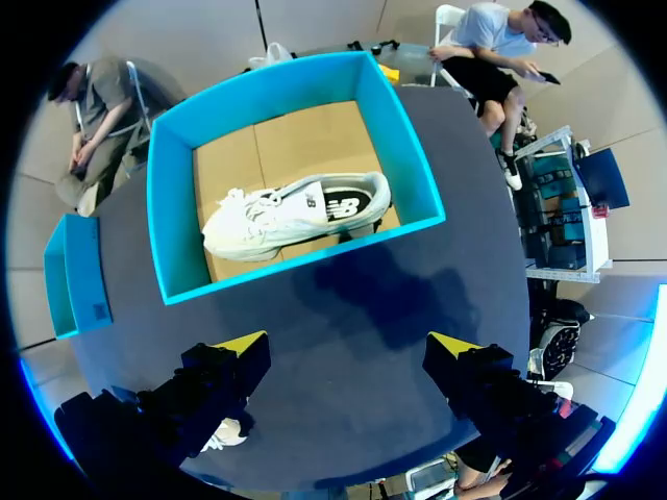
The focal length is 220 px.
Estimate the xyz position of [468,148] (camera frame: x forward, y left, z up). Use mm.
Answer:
(405, -275, 247)

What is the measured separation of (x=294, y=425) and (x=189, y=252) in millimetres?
400

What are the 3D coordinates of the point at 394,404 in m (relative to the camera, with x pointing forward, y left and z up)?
(0.379, -0.097, -0.313)

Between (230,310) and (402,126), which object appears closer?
(402,126)

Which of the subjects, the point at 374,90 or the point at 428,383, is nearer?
the point at 374,90

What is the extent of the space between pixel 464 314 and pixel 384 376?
0.673 ft

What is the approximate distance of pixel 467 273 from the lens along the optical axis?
15.62 inches

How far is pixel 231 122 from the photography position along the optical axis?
31.2 centimetres

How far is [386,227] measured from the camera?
1.222 feet

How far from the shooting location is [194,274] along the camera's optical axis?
0.292 meters

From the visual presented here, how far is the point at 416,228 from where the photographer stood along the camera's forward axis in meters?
0.240

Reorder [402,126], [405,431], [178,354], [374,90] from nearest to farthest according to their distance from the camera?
1. [402,126]
2. [374,90]
3. [178,354]
4. [405,431]

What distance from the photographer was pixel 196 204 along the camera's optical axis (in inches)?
13.21

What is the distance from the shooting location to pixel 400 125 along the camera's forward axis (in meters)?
0.252

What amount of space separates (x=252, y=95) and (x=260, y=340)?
0.371 m

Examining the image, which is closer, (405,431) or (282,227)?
(282,227)

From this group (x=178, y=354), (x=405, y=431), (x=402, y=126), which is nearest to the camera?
(x=402, y=126)

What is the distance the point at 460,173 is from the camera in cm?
40.0

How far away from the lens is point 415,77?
1.231 m

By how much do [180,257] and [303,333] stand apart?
0.793 feet

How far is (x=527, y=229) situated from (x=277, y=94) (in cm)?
150.0

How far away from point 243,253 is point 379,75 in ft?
1.099

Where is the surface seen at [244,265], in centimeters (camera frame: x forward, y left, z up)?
(34.6, 17.8, -1.5)
